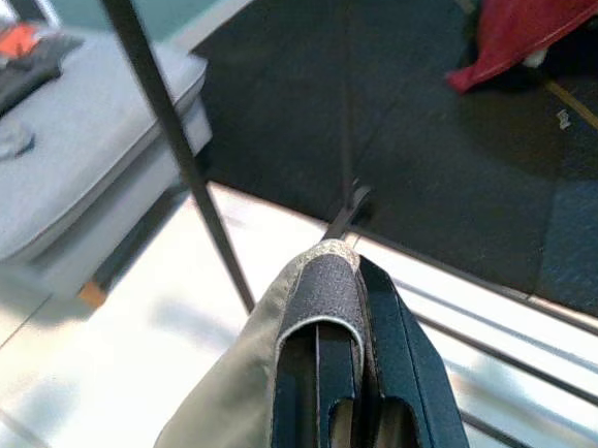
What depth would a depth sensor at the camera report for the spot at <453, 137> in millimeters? approximately 1023 mm
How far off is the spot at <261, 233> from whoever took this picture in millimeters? approximately 949 mm
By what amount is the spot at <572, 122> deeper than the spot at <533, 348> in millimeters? approximately 290 mm
